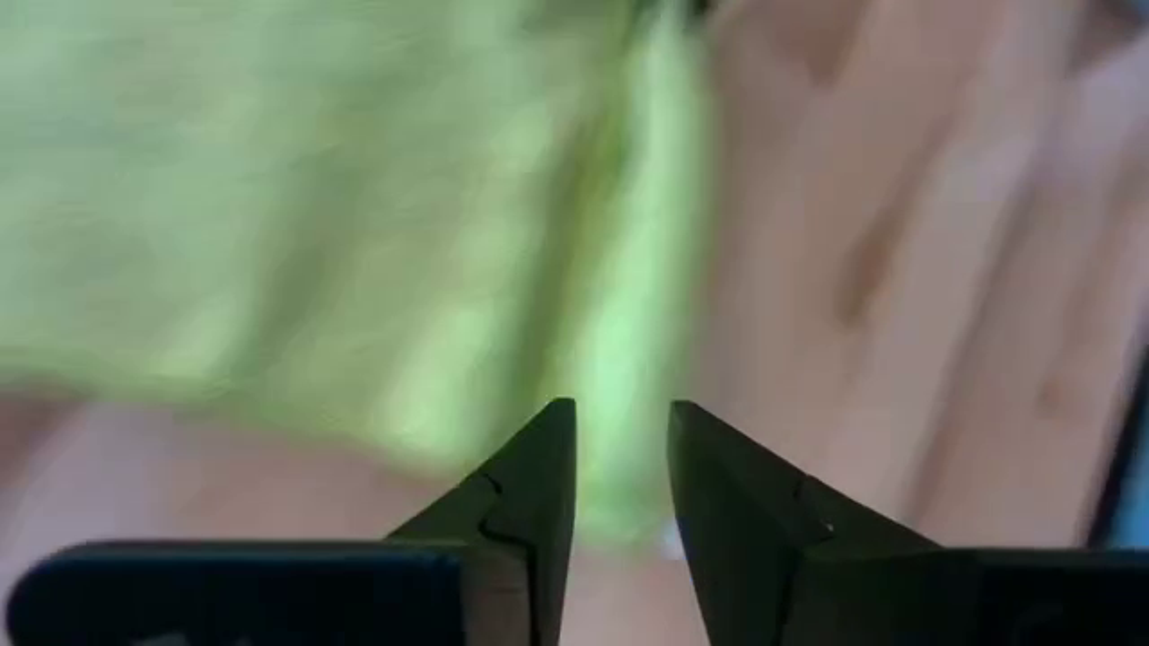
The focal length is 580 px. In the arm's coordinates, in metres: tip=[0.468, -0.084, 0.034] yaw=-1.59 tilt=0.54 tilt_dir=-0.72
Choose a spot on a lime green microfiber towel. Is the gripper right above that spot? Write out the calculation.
Lime green microfiber towel: at (352, 198)
Going straight down, the gripper lands at: (558, 411)
Gap right in the image ≈ -0.050 m
Gap up in the image ≈ 0.050 m
Image right, in the arm's axes = (cos(yaw), sin(yaw)) = (cos(-1.59), sin(-1.59)) = (-0.019, -1.000)
Image up, in the arm's axes = (-sin(yaw), cos(yaw)) = (1.000, -0.019)
Move = gap right · image right + gap up · image up = -0.050 · (-0.019, -1.000) + 0.050 · (1.000, -0.019) = (0.051, 0.049) m
Goal = tip + move = (0.468, -0.084) + (0.051, 0.049) = (0.519, -0.035) m
Length of the move = √(0.051² + 0.049²) = 0.071 m
Lined up (within 0.02 m)? 0.071 ≥ 0.02, so no
